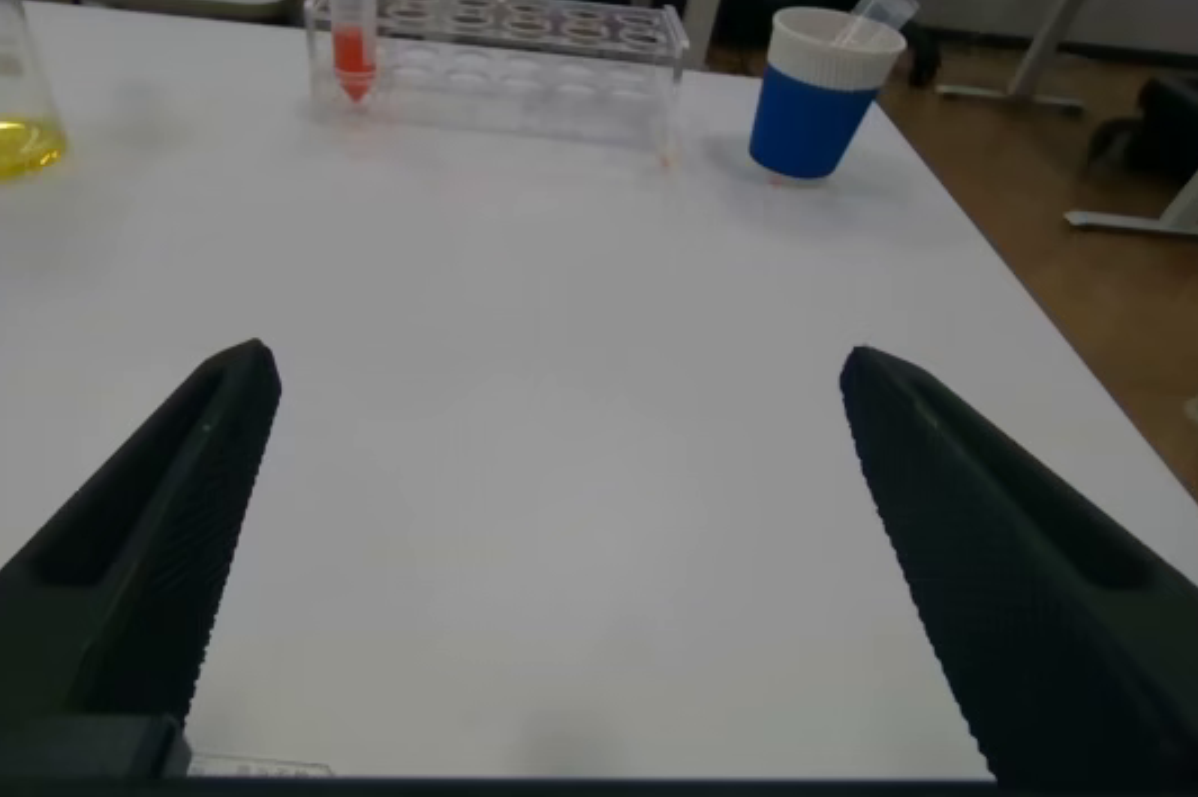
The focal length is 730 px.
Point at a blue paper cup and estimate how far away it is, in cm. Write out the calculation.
Position in the image: (823, 77)
Edges: (763, 84), (869, 104)
Size in the image = √((869 − 763)² + (104 − 84)²) = 108 px
True size ≈ 6.4 cm
Distance from the camera = focal length × true size / size in the image = 730 × 6.4 / 108 = 43.3 cm
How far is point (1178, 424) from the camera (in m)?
1.454
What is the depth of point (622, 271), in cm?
39.9
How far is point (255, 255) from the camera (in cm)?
38.0
